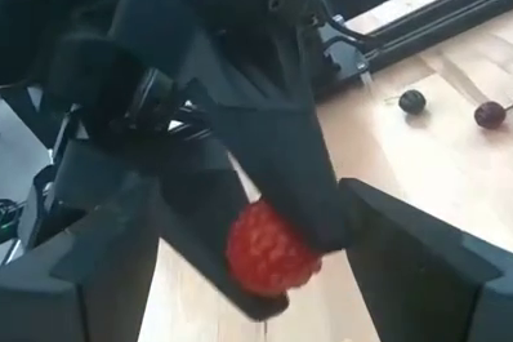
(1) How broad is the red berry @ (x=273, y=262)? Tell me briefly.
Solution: Around 2.0 cm, I'd say.
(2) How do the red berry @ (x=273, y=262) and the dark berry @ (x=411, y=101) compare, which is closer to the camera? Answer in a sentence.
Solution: The red berry sits closer.
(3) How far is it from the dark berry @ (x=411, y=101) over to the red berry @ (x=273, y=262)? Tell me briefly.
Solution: About 38.9 cm apart.
